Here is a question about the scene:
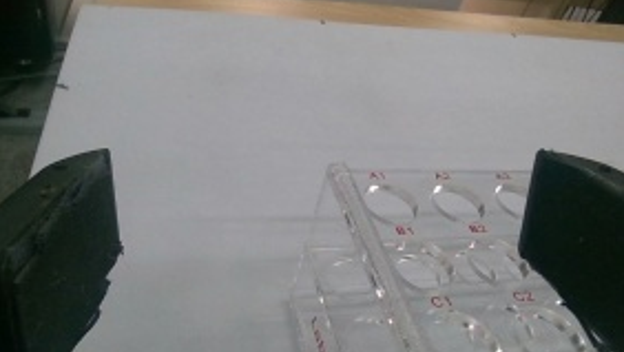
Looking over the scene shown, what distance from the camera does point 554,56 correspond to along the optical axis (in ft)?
1.54

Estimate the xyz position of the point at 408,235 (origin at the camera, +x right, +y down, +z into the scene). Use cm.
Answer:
(2.8, 1.7, 14.4)

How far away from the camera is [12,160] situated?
1132 millimetres

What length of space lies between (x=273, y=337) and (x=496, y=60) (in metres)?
0.34

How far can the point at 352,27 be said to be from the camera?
43.3 centimetres

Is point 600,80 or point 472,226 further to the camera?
point 600,80

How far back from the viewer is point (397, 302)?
122 millimetres

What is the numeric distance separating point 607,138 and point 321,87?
211 mm

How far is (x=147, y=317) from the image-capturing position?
0.18m

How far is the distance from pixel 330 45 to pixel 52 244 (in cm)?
35.2

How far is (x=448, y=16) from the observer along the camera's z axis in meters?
0.56

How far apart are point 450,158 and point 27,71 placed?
142.8 centimetres

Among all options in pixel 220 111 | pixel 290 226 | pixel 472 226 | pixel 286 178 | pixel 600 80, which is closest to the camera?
pixel 472 226

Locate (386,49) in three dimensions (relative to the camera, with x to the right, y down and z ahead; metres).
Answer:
(0.061, -0.106, 0.408)

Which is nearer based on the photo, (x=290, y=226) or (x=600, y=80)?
(x=290, y=226)

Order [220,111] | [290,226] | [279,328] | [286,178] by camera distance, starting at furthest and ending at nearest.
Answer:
1. [220,111]
2. [286,178]
3. [290,226]
4. [279,328]

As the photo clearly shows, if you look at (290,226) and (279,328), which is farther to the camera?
(290,226)

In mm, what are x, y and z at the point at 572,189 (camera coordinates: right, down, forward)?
(47, 2, 91)

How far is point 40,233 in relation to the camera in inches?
2.54

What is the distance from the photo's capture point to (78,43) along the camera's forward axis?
320 mm

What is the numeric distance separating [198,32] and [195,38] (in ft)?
0.04

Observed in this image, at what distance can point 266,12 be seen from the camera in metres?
0.47

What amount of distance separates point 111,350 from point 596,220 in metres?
0.16
